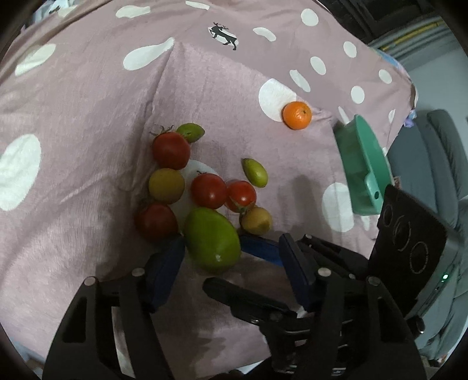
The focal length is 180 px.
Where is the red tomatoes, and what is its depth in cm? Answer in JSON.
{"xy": [208, 191], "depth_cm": 13.3}
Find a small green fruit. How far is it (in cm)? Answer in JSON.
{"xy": [254, 172], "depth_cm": 17.4}
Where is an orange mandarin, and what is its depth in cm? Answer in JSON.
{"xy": [297, 115], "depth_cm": 22.7}
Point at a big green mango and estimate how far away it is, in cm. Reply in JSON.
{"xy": [213, 240], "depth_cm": 11.3}
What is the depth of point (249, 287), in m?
0.14
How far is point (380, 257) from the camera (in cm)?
9.7
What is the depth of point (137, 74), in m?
0.13
